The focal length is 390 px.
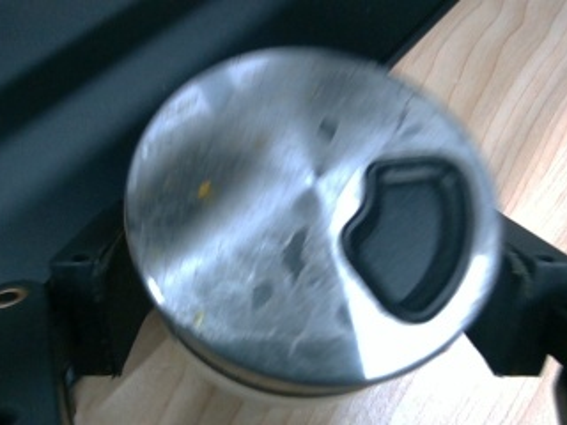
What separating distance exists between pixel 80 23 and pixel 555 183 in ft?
0.864

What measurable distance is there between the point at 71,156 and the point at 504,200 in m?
0.206

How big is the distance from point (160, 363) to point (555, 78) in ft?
0.868

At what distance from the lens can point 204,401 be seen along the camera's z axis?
5.46 inches

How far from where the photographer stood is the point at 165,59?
20.0 centimetres

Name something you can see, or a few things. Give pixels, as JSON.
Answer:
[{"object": "jar lid", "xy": [312, 220]}]

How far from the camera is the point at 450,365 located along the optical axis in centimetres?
15.6

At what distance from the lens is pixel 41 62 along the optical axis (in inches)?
7.43

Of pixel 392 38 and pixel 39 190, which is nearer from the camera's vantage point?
pixel 39 190

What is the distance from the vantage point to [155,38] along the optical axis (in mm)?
205

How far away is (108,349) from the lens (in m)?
0.075

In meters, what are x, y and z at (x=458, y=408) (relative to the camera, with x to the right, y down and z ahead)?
(0.066, 0.075, 0.150)

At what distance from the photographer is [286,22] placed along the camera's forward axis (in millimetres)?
222

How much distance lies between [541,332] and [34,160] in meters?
0.192

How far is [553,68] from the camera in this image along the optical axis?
0.239m

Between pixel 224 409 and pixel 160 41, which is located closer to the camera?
pixel 224 409

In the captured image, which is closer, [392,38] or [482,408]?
[482,408]

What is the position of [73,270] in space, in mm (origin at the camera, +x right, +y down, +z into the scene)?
(-40, 11, 70)
